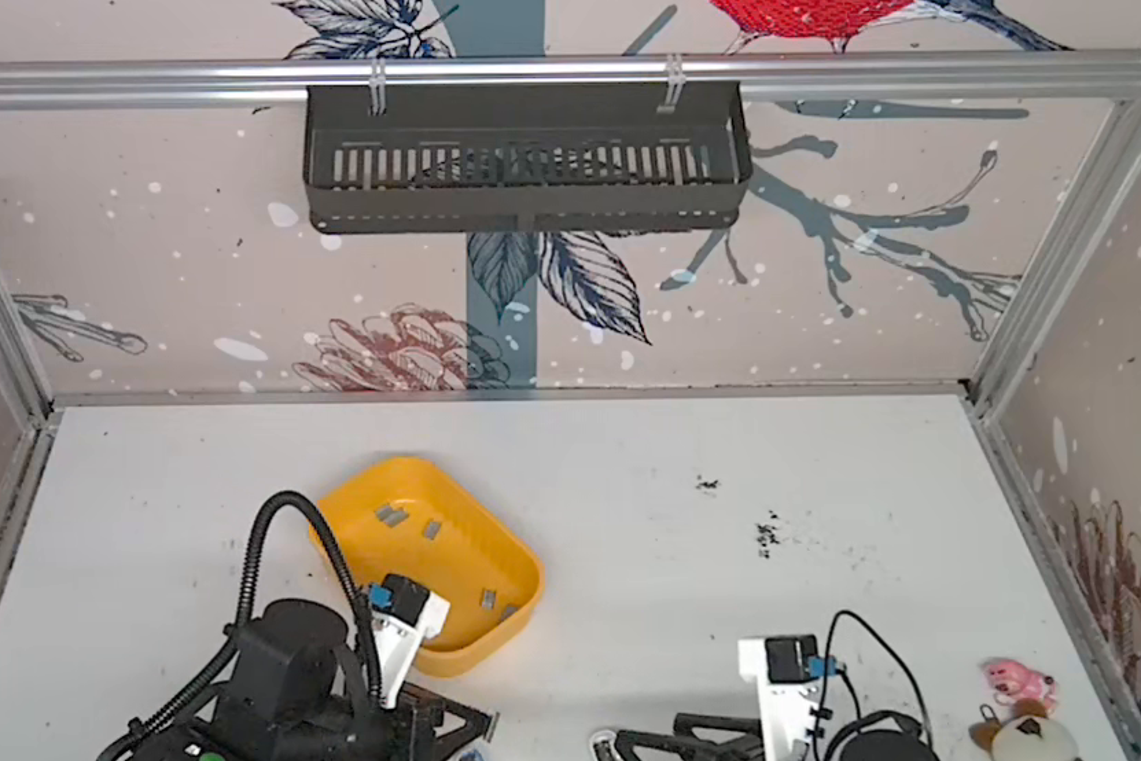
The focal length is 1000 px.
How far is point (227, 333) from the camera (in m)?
1.217
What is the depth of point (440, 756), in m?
0.744
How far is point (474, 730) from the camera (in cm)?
77.4
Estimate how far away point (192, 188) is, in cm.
107.1
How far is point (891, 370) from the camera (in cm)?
125.8
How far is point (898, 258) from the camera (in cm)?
114.0
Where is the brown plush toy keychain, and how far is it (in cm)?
(1016, 732), 91.6 cm
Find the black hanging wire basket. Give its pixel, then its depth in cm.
(463, 161), 107.4 cm
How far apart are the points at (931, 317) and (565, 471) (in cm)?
48.2
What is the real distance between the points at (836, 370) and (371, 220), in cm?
65.2
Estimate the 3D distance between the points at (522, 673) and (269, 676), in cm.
41.7
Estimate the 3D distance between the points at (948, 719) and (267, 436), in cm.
80.8
